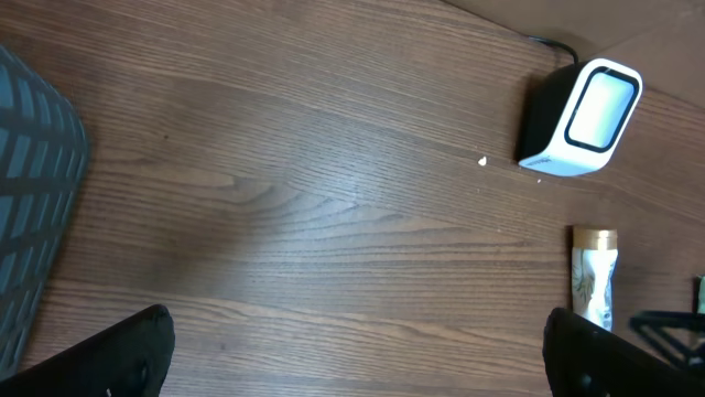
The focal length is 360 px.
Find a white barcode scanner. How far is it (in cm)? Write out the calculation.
Pixel: (586, 97)
Opposite edges: (533, 97), (619, 138)
Span in pixels = sqrt((619 - 533)^2 + (138 - 97)^2) = 95 px
True span ≈ 10.5 cm
Distance = focal length * true span / span in pixels = 360 * 10.5 / 95 = 39.8 cm
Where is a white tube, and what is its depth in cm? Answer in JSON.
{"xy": [593, 240], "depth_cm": 45.5}
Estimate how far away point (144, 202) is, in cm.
33.6
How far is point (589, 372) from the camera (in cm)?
7.8
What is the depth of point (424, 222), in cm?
41.8
